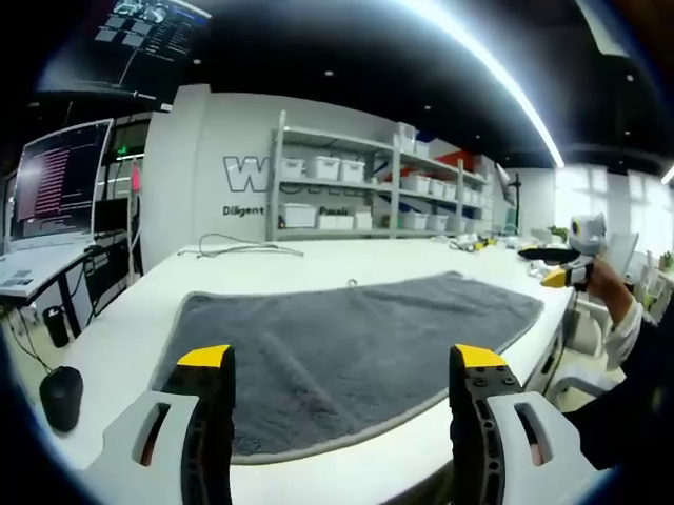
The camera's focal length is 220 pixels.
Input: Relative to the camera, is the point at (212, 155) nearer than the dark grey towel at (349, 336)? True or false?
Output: False
